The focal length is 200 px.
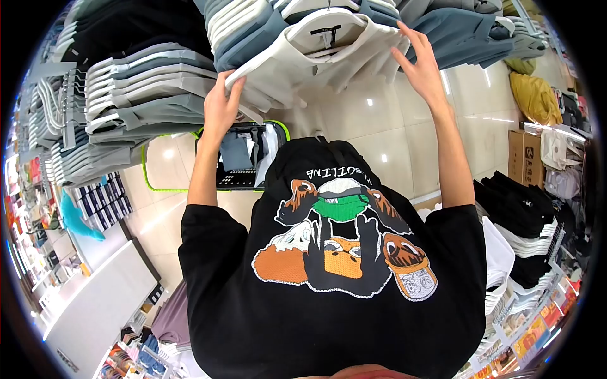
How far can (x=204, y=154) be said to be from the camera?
1.129ft

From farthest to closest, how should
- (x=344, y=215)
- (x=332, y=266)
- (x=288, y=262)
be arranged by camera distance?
(x=344, y=215) → (x=288, y=262) → (x=332, y=266)

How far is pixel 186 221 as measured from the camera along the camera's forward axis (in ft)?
1.165

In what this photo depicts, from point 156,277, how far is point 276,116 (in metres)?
2.416

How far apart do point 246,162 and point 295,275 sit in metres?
1.001

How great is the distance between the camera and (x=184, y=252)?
0.303 meters

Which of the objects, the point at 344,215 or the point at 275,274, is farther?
the point at 344,215

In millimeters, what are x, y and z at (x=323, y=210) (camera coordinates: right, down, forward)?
(34, 32, 296)

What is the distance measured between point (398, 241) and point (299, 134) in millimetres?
1172

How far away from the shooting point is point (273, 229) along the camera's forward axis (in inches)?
12.39

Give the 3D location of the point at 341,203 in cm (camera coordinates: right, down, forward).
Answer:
(6.5, 2.3, 31.4)

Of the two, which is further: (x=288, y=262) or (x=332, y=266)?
(x=288, y=262)

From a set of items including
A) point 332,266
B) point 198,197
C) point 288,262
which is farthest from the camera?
point 198,197

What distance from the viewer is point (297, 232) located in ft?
0.965

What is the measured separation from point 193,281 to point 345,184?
315mm

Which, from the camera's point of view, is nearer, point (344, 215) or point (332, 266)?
point (332, 266)

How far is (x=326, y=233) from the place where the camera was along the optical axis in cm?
24.7

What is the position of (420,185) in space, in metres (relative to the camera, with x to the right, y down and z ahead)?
(1.015, -0.029, 1.442)

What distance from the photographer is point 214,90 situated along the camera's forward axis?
304mm

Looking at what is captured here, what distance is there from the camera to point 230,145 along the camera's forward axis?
1094 millimetres

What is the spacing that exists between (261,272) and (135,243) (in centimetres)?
257.8

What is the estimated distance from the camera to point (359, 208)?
28.7cm

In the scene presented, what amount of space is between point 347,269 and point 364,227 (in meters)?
0.075
